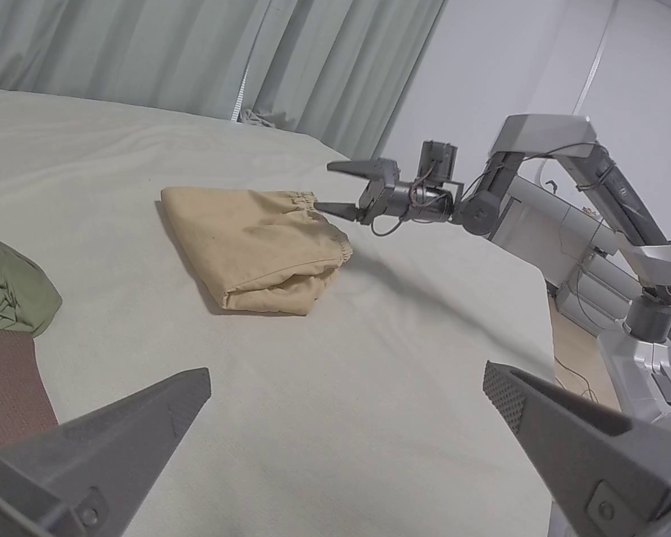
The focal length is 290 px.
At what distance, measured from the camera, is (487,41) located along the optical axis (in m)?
1.558

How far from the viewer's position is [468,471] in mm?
252

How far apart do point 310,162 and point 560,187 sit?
7.386ft

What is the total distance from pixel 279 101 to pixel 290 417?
149.2cm

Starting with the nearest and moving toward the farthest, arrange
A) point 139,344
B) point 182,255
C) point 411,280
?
point 139,344
point 182,255
point 411,280

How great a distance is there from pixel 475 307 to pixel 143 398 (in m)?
0.597

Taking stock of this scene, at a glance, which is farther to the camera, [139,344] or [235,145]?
[235,145]

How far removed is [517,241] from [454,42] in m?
1.752

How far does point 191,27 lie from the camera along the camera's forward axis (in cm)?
82.2

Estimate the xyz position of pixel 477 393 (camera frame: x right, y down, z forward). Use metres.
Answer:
(0.183, 0.170, 0.354)

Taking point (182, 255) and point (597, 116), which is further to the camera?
point (597, 116)

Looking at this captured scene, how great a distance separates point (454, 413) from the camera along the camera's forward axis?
31.4 cm

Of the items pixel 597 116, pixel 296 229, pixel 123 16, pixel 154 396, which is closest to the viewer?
pixel 154 396

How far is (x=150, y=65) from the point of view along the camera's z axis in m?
0.827

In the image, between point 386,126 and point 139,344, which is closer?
point 139,344

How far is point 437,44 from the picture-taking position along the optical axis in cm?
173.0

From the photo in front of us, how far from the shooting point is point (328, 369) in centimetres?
31.1

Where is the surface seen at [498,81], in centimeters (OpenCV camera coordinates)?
(116.5, -128.9, 163.5)

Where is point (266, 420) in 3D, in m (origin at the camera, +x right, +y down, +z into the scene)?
(-0.058, 0.130, 0.236)

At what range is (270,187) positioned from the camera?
66.1 centimetres

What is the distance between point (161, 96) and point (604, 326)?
3202mm

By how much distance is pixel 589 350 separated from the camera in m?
1.652

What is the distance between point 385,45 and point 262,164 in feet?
4.805
